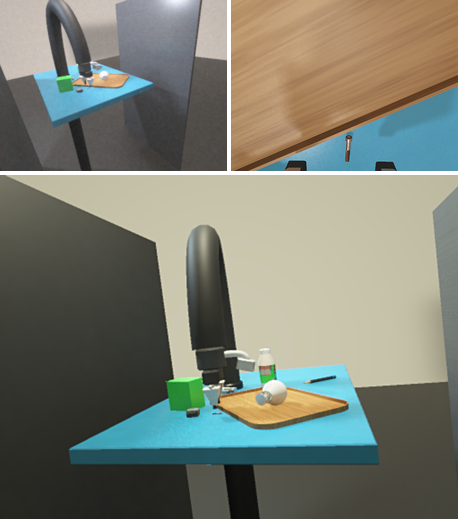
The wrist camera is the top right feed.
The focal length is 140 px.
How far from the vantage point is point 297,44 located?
7.9 centimetres

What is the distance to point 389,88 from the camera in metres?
0.09

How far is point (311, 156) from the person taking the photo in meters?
0.10

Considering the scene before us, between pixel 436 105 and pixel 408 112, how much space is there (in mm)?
19

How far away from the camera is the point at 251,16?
74 millimetres

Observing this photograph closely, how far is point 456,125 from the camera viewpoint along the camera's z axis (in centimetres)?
9.9

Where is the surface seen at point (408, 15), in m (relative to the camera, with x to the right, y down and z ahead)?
(0.034, -0.037, 0.076)

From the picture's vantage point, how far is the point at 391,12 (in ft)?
0.25

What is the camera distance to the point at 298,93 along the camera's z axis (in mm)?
87

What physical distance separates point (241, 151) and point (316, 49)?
0.09 meters

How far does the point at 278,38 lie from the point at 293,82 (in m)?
0.03

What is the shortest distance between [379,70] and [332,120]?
4.3cm

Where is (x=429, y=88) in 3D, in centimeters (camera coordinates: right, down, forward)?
(5.1, 0.2, 8.6)

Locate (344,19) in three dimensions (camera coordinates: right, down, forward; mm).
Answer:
(0, -35, 76)

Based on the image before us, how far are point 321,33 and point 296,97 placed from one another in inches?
1.60

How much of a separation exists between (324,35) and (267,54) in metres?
0.03

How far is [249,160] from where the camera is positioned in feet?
0.33

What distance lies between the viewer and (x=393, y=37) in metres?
0.08
